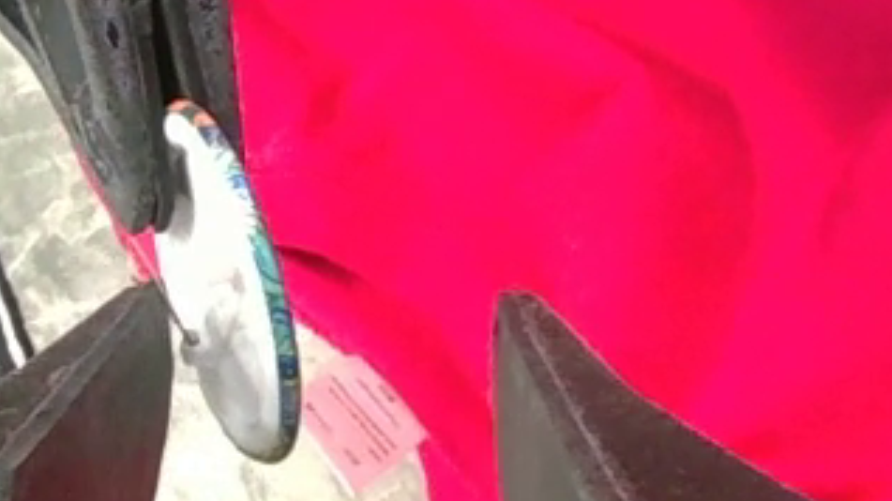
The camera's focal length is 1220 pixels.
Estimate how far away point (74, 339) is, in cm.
12.3
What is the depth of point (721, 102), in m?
0.265
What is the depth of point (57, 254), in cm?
37.1
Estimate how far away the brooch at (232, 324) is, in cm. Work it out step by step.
Physical size: about 4.2 cm
Edge pixels: (172, 107), (271, 462)
Size in the image = sqrt((271 - 172)^2 + (462 - 107)^2) = 369 px
Distance from the camera = focal length * physical size / size in the image = 1220 * 4.2 / 369 = 13.9 cm
